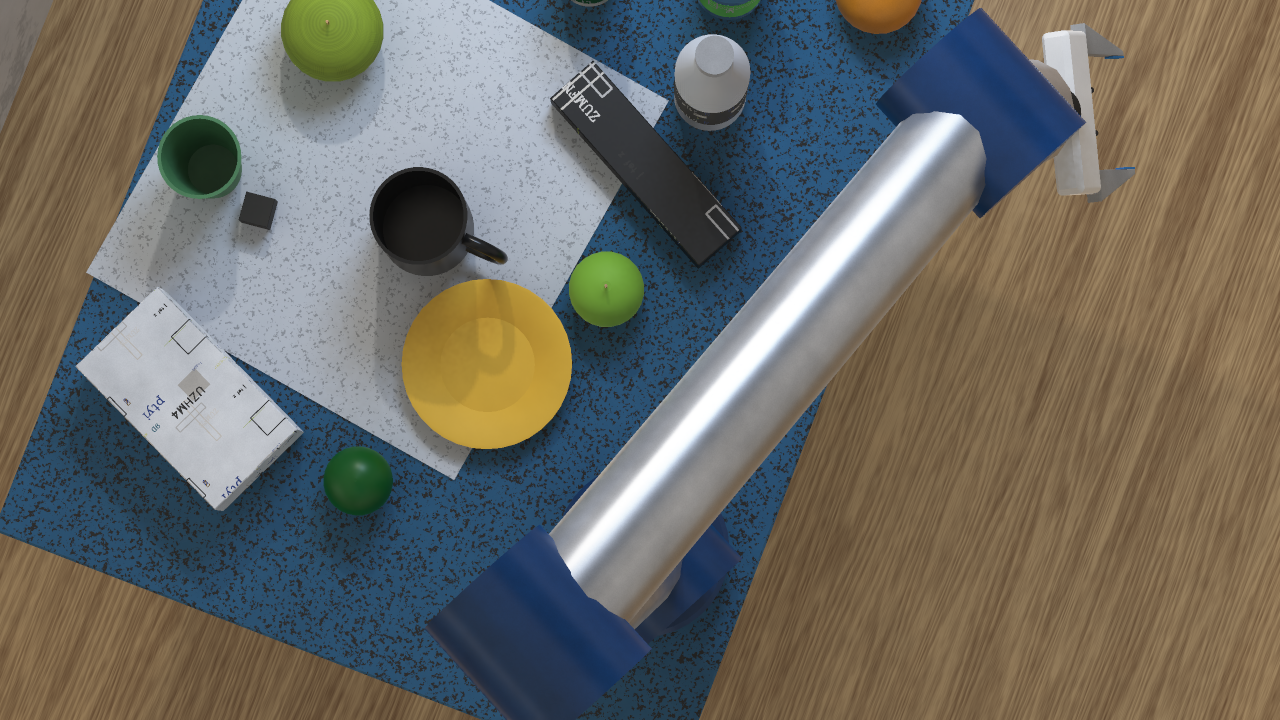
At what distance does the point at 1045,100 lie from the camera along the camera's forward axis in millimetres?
2683

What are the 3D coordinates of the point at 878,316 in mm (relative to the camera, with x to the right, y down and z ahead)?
(174, -32, 2638)

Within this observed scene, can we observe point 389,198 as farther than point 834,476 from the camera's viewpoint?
No

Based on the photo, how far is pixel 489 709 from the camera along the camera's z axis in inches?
117.02

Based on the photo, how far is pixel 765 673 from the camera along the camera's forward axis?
12.229ft

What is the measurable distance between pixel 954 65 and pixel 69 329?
1.372 metres

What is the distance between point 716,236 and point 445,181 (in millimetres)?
229

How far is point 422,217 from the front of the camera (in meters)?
2.991

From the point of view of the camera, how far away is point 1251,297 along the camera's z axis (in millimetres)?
3749

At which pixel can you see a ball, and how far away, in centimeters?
[358,480], 292.7 centimeters

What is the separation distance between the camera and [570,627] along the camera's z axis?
247.4 centimetres

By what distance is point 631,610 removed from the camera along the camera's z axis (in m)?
2.523

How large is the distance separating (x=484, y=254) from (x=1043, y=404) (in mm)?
963

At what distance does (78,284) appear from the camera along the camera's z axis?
375.4cm

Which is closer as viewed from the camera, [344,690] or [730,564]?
[730,564]

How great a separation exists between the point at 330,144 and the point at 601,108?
0.754ft

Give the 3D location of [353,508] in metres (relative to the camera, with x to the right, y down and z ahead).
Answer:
(-0.233, 0.121, 2.938)

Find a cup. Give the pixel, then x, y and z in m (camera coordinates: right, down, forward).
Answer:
[200, 158], at (-0.365, -0.167, 2.995)
